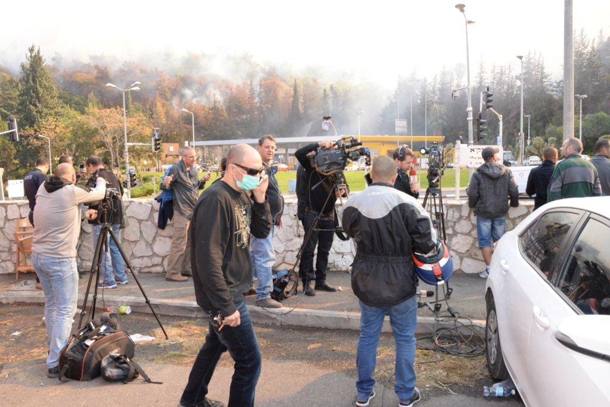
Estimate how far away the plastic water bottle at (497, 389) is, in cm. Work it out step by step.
Edge pixels: (483, 394), (514, 386)
True size ~ 25.5 cm
Size in the image = sqrt((514 - 483)**2 + (394 - 386)**2) = 32 px
Focal length ~ 470 px
Distance = focal length * true size / size in the image = 470 * 25.5 / 32 = 374.5 cm
